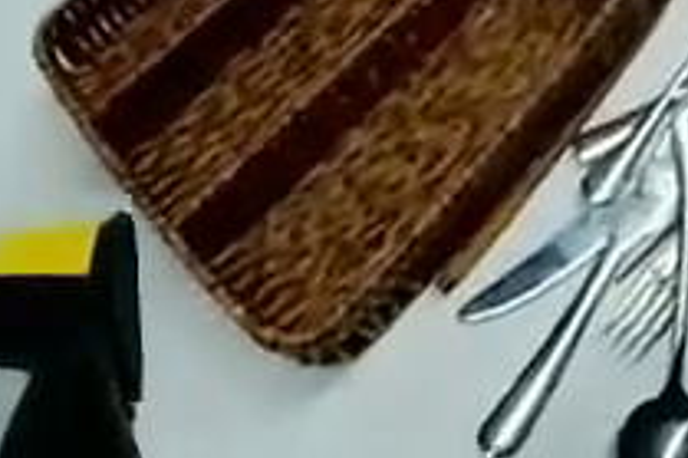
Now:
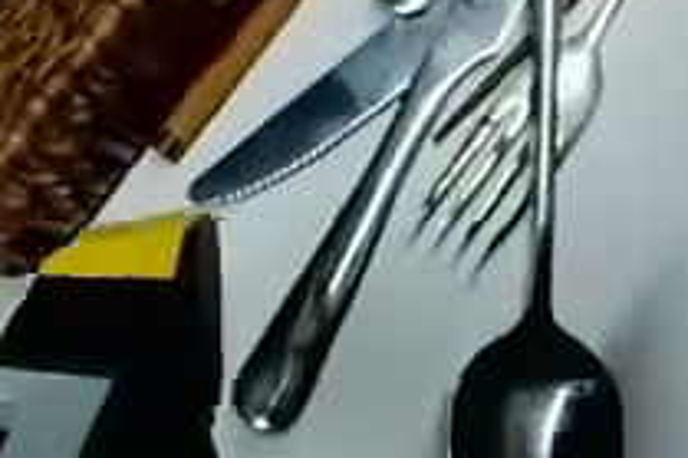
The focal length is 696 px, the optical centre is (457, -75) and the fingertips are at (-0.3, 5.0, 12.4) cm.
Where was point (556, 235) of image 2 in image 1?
out of view
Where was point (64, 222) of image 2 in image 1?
[372, 330]
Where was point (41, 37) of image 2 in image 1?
[347, 213]
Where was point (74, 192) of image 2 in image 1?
[383, 312]
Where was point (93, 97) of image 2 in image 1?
[414, 255]
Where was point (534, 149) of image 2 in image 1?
[677, 287]
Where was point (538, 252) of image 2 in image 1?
[676, 348]
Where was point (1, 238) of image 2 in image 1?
[337, 340]
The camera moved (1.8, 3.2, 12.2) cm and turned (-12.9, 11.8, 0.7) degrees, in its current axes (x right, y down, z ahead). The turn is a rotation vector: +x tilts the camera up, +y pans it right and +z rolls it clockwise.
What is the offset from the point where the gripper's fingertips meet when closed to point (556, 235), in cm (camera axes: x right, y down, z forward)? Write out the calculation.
In image 1: out of view, so can't triangulate
Estimated depth ≈ 17.3 cm
Right of the camera ≈ 2.7 cm
Down from the camera ≈ 8.3 cm
Offset = (right, down, depth) - fingertips = (2.7, 8.3, 17.3) - (-0.3, 5.0, 12.4) = (3.0, 3.3, 4.9) cm
Between the fingers? no
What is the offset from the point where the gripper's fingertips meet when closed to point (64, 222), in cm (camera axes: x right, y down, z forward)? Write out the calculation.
In image 1: (372, 330)
Lens distortion: too large to triangulate
Estimated depth ≈ 15.6 cm
Right of the camera ≈ -10.8 cm
Down from the camera ≈ 8.1 cm
Offset = (right, down, depth) - fingertips = (-10.8, 8.1, 15.6) - (-0.3, 5.0, 12.4) = (-10.5, 3.1, 3.2) cm
Between the fingers? no
